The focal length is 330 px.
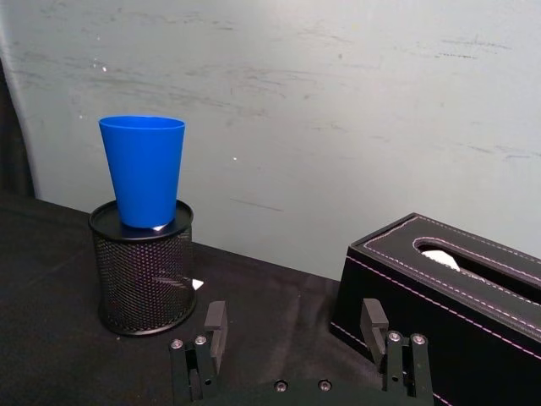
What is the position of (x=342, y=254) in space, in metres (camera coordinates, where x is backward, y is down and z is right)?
(-0.659, 0.100, 0.144)

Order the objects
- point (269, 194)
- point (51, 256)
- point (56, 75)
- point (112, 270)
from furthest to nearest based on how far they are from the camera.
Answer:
1. point (56, 75)
2. point (269, 194)
3. point (51, 256)
4. point (112, 270)

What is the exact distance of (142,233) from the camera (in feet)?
0.84

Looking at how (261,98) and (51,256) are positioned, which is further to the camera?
(261,98)

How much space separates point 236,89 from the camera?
620 mm

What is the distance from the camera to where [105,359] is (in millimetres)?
262

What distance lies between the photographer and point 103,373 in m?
0.25

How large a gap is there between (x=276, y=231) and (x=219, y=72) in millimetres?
330

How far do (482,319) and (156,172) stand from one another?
0.810 ft

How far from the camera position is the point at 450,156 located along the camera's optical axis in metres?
0.53

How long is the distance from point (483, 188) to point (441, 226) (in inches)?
9.98

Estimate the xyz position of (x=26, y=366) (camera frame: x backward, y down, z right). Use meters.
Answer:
(-0.250, 0.123, -0.184)

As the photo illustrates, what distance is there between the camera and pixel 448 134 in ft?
1.71

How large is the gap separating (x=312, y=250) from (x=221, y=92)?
1.175 ft

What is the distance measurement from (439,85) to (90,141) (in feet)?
2.45

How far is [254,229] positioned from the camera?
711mm

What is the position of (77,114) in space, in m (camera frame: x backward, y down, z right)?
(-0.775, -0.209, -0.452)

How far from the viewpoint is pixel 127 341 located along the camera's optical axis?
0.920 feet

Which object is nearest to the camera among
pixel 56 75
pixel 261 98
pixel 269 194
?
pixel 261 98

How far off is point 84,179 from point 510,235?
3.024 ft

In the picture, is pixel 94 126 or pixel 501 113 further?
pixel 94 126

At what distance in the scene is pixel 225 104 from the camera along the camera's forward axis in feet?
2.09

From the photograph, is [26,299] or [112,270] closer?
[112,270]
